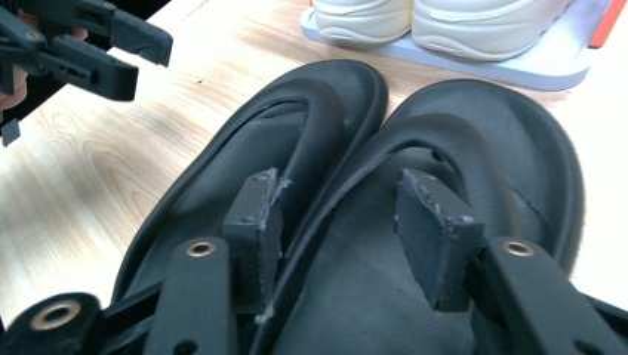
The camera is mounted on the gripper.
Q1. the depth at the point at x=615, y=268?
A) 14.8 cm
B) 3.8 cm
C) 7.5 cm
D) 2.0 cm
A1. A

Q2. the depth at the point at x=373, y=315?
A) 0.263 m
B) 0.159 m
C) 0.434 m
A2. B

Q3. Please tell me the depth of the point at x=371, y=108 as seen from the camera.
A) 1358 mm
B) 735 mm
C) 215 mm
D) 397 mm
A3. C

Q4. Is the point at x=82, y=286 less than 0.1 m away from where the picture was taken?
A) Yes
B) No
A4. B

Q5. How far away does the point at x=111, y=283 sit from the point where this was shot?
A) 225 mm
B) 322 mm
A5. A

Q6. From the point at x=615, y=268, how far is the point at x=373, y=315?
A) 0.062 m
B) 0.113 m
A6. B

